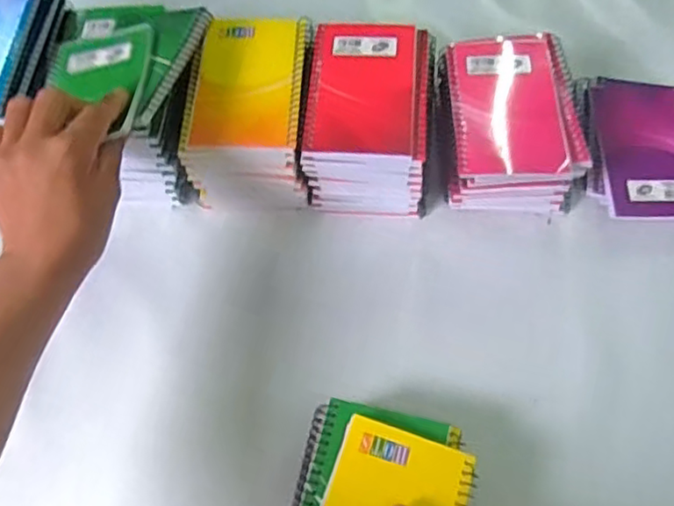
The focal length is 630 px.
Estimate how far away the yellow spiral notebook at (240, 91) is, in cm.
49.4
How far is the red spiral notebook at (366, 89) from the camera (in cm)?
49.0
